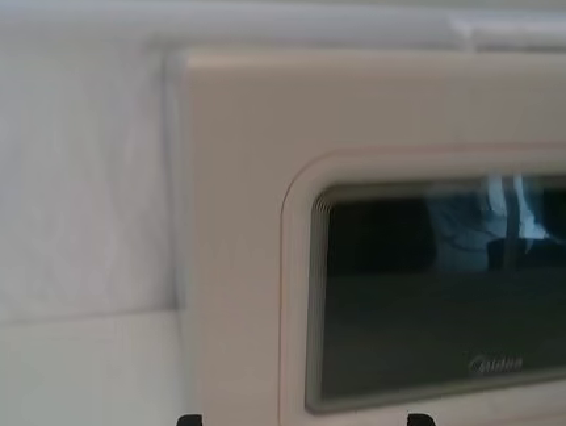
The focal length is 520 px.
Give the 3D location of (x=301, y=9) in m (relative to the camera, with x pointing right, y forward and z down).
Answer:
(0.017, 0.496, -0.187)

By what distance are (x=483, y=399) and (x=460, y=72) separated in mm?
182

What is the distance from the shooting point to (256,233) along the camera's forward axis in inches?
8.81

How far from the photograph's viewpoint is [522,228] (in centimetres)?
26.2

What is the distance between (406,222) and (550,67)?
91 mm

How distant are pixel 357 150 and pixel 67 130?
327 mm

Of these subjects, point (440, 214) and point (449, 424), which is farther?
point (449, 424)

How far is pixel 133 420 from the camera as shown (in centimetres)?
37.4

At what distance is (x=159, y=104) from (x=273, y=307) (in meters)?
0.293

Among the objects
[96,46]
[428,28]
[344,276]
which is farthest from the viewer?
[428,28]

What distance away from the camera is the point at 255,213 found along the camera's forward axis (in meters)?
0.221

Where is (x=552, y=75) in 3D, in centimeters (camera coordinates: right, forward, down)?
(11.7, 23.2, -5.9)

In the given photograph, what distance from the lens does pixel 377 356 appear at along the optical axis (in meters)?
0.266

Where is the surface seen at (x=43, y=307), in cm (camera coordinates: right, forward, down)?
(-23.6, 50.4, 9.3)

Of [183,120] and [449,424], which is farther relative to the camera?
[449,424]

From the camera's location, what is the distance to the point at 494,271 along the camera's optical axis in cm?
26.7

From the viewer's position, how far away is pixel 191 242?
221 millimetres

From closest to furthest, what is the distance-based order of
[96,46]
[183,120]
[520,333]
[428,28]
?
[183,120] < [520,333] < [96,46] < [428,28]

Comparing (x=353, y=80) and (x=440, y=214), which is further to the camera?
(x=440, y=214)

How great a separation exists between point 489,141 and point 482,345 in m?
0.115

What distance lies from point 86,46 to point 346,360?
0.342m

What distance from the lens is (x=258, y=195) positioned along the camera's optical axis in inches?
8.59

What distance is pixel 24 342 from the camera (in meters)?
0.471
